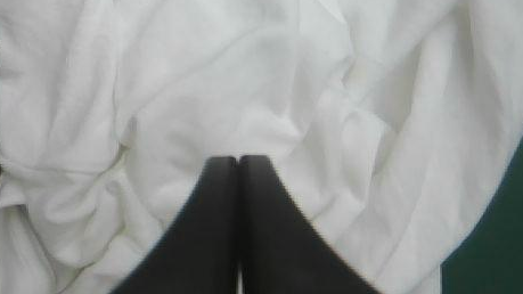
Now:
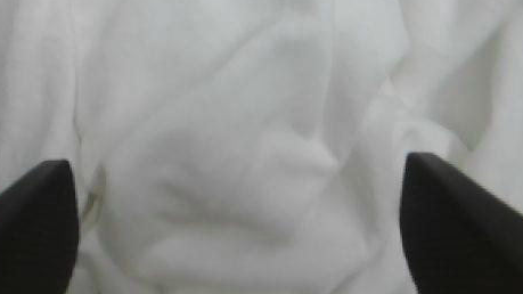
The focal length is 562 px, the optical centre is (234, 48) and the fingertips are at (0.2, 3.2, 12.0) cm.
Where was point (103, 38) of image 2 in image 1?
[138, 37]
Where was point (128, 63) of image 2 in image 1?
[154, 54]
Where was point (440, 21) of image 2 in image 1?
[377, 40]
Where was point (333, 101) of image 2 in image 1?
[297, 86]
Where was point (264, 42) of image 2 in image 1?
[250, 42]
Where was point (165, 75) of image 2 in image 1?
[180, 63]
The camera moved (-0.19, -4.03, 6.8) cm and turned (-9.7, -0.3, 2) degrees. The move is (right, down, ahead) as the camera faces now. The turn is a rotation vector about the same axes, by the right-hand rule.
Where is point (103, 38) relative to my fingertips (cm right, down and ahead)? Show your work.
Match in image 1: (138, 37)
Lens distortion: small
With the camera's turn undone = (138, 37) rotated by (9.7, 0.3, -2) degrees = (137, -56)
Parallax in y = -56 − 38 = -94 px
Pixels from centre = -56 − 48 = -104 px
Depth = (focal length × move down − pixels from centre × move ahead) / parallax = (562 × (-4.03) − (-104) × 6.8) / (-94) = (-2264.86 − (-707.2)) / (-94) = -1557.66 / (-94) = 16.6 cm
Right of the camera = (x − centre x) × depth / focal length = (103 − 234) × 16.6 / 562 = -3.9 cm
Down from the camera = (y − centre y) × depth / focal length = (38 − 48) × 16.6 / 562 = -0.3 cm
From the fingertips = (right, down, depth) − fingertips = (-3.9, -0.3, 16.6) − (0.2, 3.2, 12.0) = (-4.1, -3.5, 4.6) cm
Between the fingers? no
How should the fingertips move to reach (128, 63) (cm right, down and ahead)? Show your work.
Match in image 1: (154, 54)
Lens distortion: small
With the camera's turn undone = (154, 54) rotated by (9.7, 0.3, -2) degrees = (155, -39)
Parallax in y = -39 − 63 = -102 px
Pixels from centre = -39 − 48 = -87 px
Depth = (focal length × move down − pixels from centre × move ahead) / parallax = (562 × (-4.03) − (-87) × 6.8) / (-102) = (-2264.86 − (-591.6)) / (-102) = -1673.26 / (-102) = 16.4 cm
Right of the camera = (x − centre x) × depth / focal length = (128 − 234) × 16.4 / 562 = -3.1 cm
Down from the camera = (y − centre y) × depth / focal length = (63 − 48) × 16.4 / 562 = 0.4 cm
From the fingertips = (right, down, depth) − fingertips = (-3.1, 0.4, 16.4) − (0.2, 3.2, 12.0) = (-3.3, -2.8, 4.4) cm
Between the fingers? no
